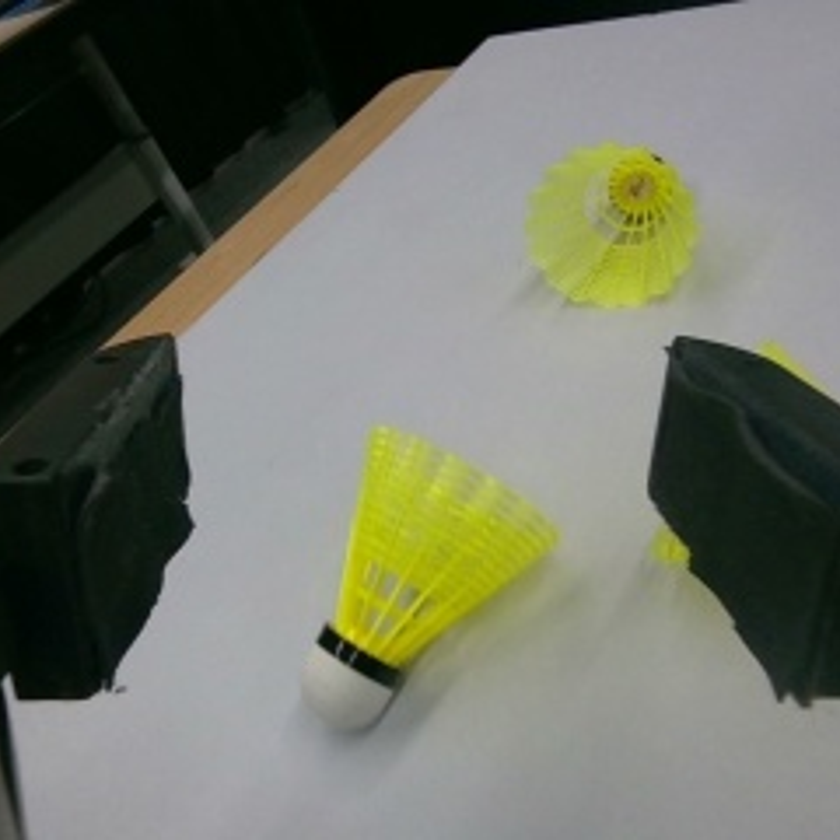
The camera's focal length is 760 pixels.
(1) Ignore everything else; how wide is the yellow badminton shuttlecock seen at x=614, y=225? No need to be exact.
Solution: about 6 centimeters
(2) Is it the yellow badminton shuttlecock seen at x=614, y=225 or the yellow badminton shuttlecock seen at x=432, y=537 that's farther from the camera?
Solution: the yellow badminton shuttlecock seen at x=614, y=225
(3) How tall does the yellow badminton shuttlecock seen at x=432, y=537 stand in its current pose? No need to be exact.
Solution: about 5 centimeters
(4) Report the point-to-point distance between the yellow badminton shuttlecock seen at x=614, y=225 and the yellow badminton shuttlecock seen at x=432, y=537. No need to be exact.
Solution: about 19 centimeters
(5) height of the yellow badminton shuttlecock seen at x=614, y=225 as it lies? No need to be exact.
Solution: about 5 centimeters
